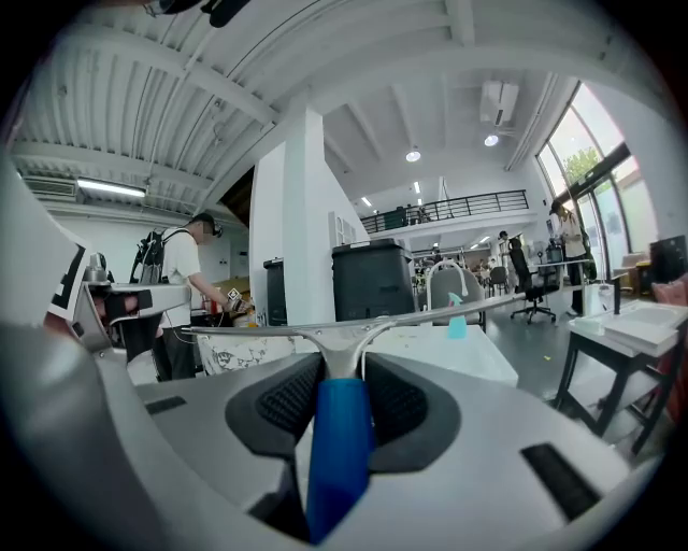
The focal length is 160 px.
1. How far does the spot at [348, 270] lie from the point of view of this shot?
1.09 m
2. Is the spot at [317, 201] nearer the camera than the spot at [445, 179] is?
yes
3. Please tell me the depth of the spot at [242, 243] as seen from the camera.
3.75 m
